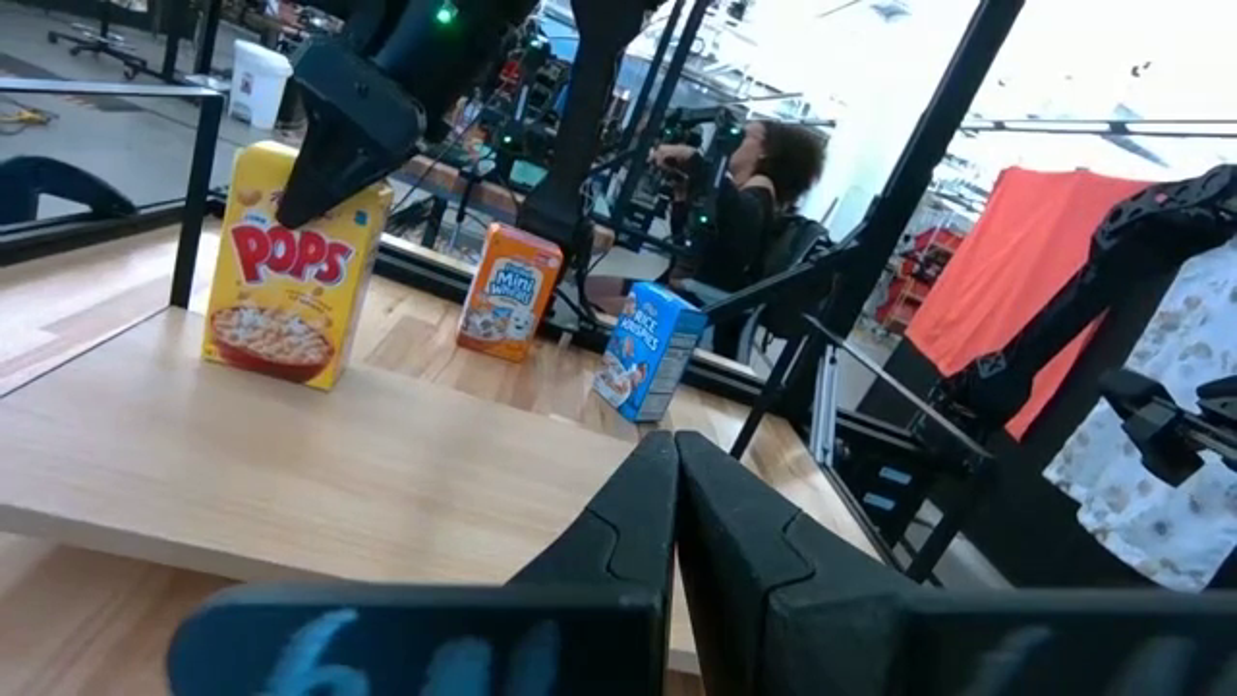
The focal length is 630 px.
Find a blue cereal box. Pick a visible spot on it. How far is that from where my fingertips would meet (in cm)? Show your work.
Where the fingertips would meet: pixel (680, 463), depth ≈ 11.0 cm
Blue cereal box: pixel (660, 327), depth ≈ 60.7 cm
Forward = object depth - fingertip depth = 60.7 - 11.0 = 49.7 cm
Right of the fingertips ≈ 2.7 cm
Down from the fingertips ≈ -4.4 cm
Total distance = √(forward² + right² + down²) = √(49.7² + 2.7² + (-4.4)²) = 50.0 cm
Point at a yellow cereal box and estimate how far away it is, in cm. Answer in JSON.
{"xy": [290, 271], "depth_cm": 34.5}
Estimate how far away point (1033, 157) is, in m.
3.97
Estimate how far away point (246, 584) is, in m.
0.25
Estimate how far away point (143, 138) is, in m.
3.78
